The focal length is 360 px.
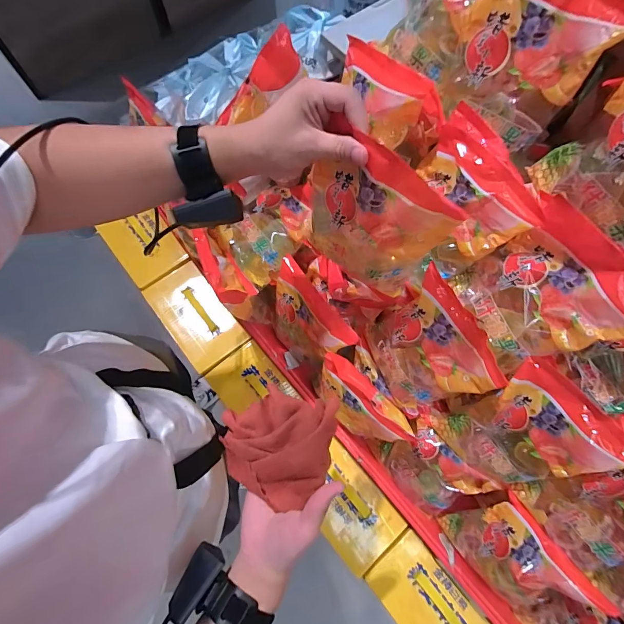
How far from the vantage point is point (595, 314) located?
0.39 meters

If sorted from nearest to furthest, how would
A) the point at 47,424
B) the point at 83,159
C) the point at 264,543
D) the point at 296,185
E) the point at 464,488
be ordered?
the point at 47,424 → the point at 83,159 → the point at 264,543 → the point at 464,488 → the point at 296,185

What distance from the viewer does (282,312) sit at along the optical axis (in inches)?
24.48

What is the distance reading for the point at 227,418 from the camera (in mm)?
439

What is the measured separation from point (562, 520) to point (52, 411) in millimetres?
621

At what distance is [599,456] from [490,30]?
50.2 centimetres

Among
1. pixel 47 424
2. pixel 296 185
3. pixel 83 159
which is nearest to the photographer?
pixel 47 424

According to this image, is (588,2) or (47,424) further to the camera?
(588,2)

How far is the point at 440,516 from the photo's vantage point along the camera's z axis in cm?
60.0

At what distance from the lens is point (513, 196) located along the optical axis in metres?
0.42

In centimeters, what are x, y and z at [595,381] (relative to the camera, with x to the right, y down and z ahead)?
(36.1, 8.8, 45.7)

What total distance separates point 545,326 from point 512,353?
0.165 ft

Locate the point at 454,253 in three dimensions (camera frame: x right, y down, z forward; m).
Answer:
(0.189, -0.077, 0.477)

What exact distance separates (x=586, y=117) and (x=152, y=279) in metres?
0.76

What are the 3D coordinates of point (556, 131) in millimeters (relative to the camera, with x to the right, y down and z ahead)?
(331, -245, 490)

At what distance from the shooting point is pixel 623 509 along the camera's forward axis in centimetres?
44.5

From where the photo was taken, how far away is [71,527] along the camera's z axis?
0.24 meters

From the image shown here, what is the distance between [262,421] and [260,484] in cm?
7.0

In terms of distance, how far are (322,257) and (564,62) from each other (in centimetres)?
38.3

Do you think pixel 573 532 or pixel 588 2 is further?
pixel 573 532

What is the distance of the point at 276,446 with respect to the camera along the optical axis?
16.58 inches

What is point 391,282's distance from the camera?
481mm

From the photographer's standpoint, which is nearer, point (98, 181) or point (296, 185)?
point (98, 181)
